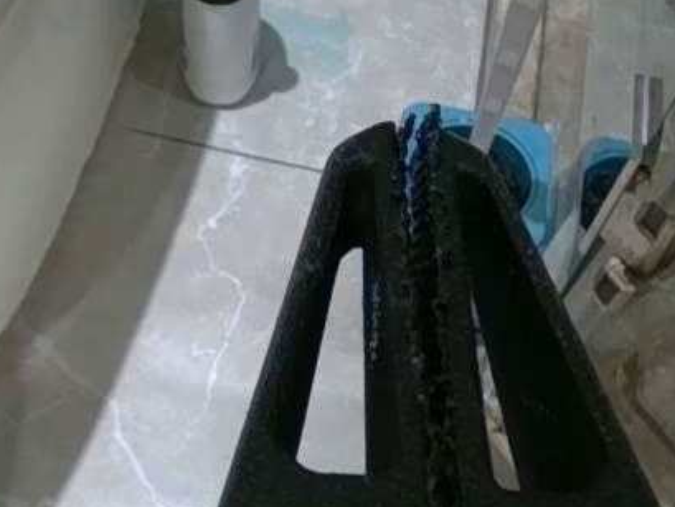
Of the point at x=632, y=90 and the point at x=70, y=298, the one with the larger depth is the point at x=70, y=298.
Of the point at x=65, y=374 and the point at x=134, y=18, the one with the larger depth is the point at x=134, y=18.
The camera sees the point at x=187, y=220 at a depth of 0.781 metres.
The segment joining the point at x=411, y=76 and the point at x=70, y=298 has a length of 0.332 metres.
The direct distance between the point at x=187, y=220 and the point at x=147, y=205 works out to 0.032 metres.
